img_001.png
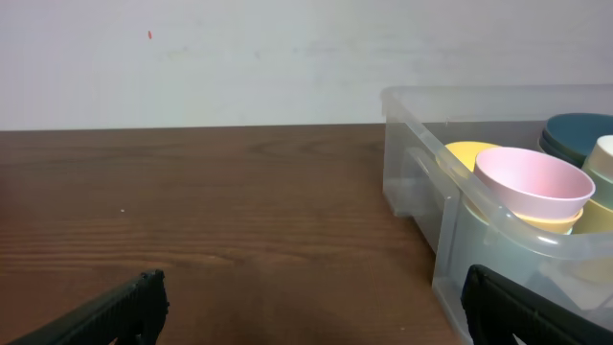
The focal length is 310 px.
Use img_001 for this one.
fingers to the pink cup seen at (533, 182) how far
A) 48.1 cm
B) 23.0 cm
B) 23.0 cm
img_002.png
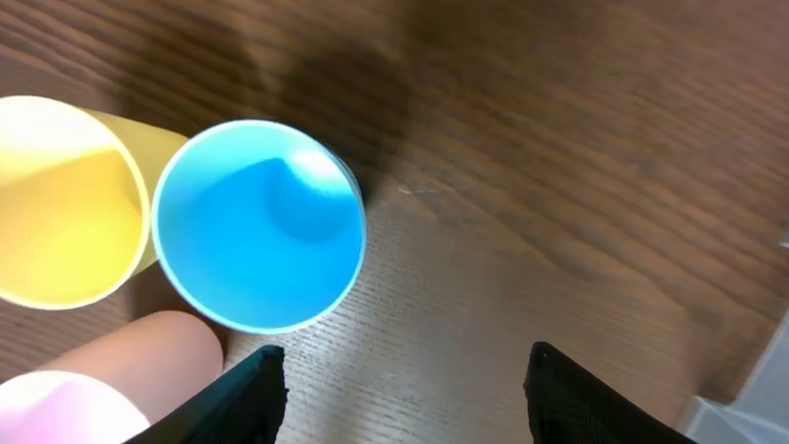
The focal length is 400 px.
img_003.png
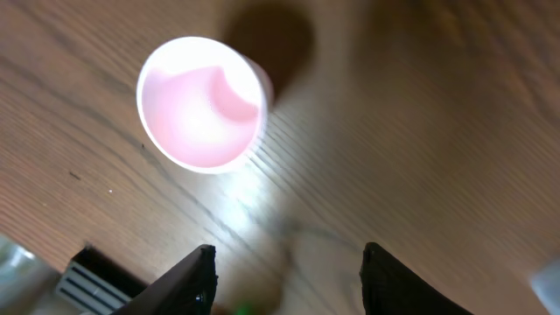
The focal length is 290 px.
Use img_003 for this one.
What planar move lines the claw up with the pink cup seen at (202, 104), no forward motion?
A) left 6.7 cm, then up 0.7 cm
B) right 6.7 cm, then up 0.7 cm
A) left 6.7 cm, then up 0.7 cm
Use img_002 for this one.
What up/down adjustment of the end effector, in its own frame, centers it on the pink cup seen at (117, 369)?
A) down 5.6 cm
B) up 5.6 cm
A) down 5.6 cm
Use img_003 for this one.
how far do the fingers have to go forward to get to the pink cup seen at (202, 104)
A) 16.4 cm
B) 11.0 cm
A) 16.4 cm
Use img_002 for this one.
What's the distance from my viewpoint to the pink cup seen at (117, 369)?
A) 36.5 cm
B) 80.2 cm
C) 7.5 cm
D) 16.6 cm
D) 16.6 cm
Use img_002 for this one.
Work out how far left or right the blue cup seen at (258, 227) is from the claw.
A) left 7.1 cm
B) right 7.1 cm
A) left 7.1 cm
